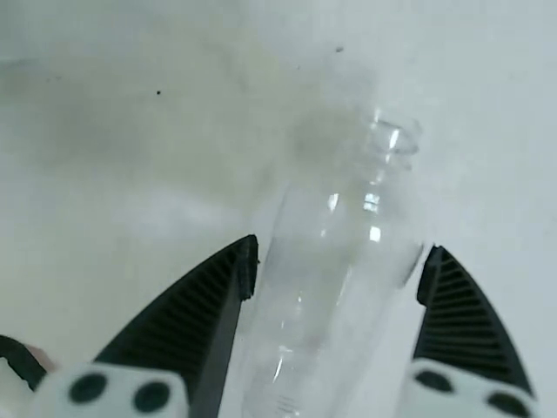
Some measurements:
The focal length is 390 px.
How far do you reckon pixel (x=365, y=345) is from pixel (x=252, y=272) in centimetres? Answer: 6.9 centimeters
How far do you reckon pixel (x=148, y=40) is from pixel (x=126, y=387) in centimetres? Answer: 9.7 centimeters
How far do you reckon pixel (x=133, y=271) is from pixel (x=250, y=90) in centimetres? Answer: 8.7 centimeters
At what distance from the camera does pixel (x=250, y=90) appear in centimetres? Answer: 12.5 centimeters
